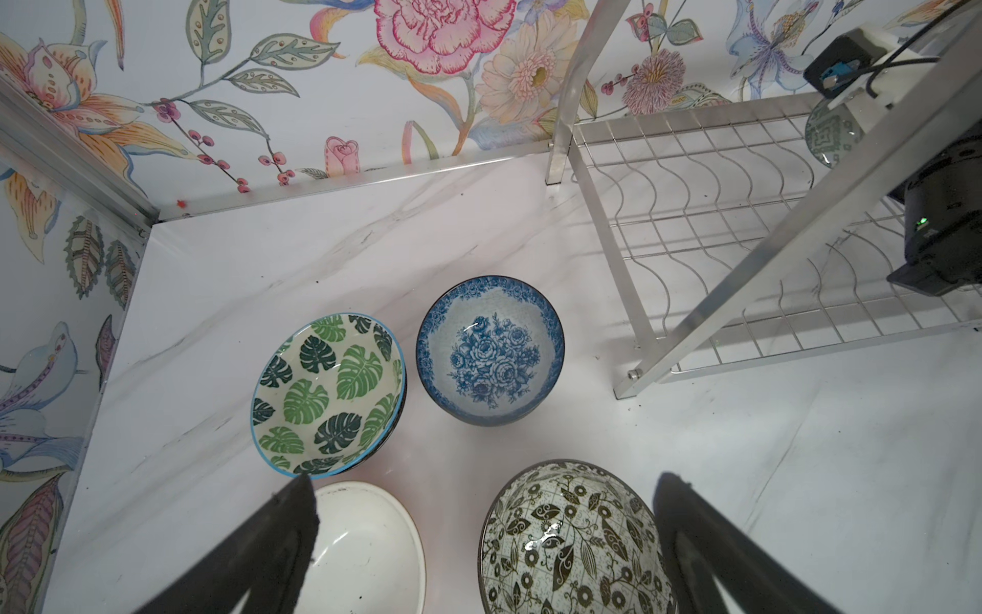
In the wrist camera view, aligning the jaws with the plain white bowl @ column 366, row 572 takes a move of 94 mm left and 212 mm down.
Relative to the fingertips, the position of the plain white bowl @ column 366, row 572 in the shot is lower.
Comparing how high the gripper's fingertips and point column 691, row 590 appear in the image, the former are higher.
